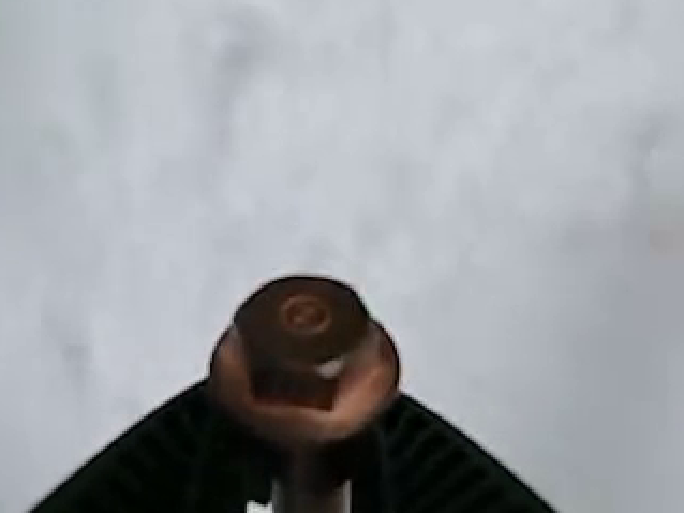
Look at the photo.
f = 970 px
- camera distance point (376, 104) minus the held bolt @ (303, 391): 5.0 in
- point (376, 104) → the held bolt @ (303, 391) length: 5.4 in
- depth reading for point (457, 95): 9.4 in
